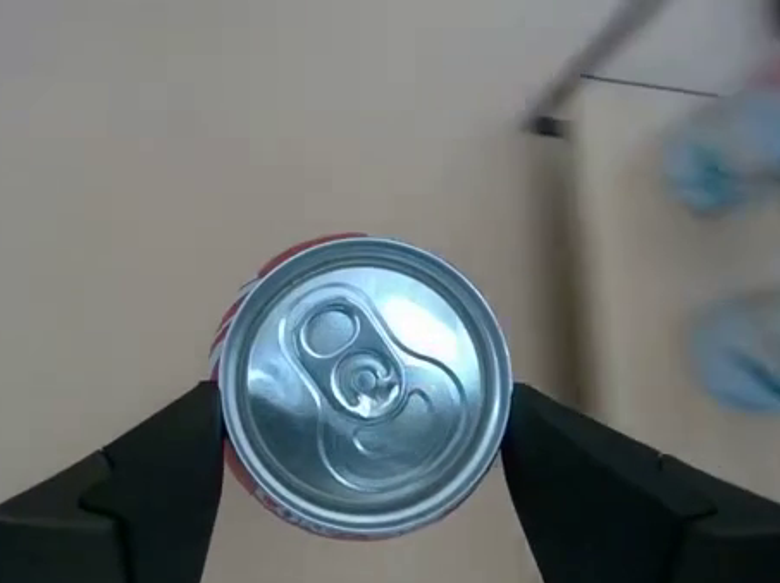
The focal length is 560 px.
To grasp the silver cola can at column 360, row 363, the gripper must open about 5.1 cm.
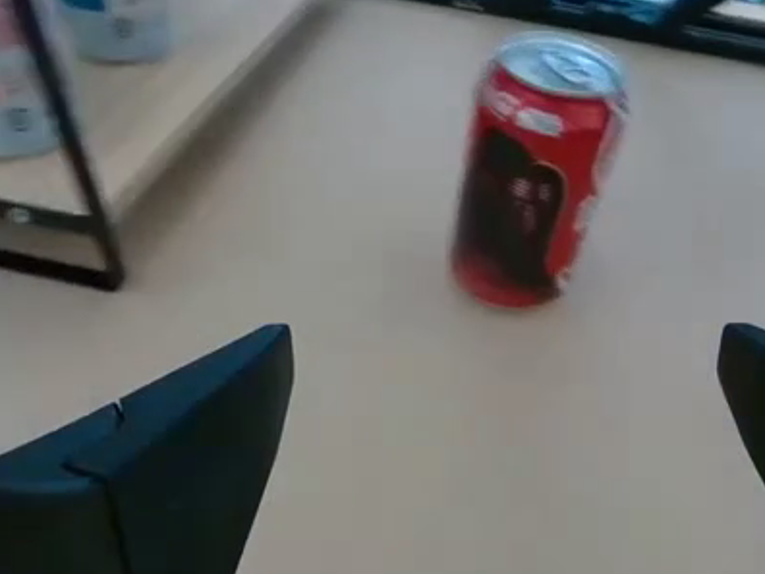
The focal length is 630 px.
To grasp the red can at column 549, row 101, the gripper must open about 6.2 cm.
